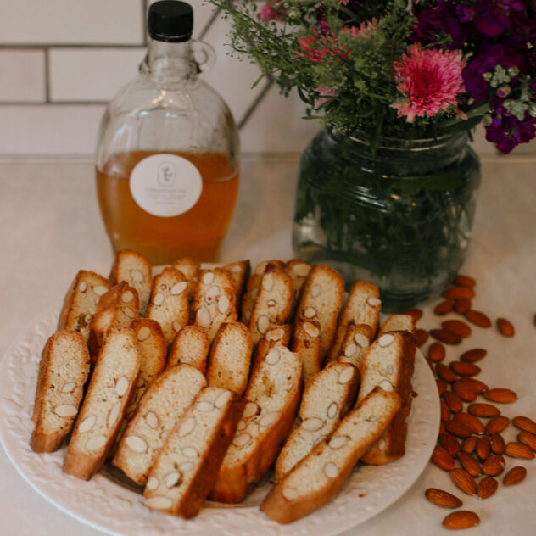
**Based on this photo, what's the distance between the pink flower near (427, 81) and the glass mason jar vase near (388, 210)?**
12.0 cm

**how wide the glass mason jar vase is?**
12.5 cm

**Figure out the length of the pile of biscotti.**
22.4 cm

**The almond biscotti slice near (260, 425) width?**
2.8 cm

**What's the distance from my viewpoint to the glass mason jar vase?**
73.7 cm

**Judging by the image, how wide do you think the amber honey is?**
9.7 cm

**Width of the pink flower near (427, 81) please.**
5.0 cm

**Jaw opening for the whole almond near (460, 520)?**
1.1 cm

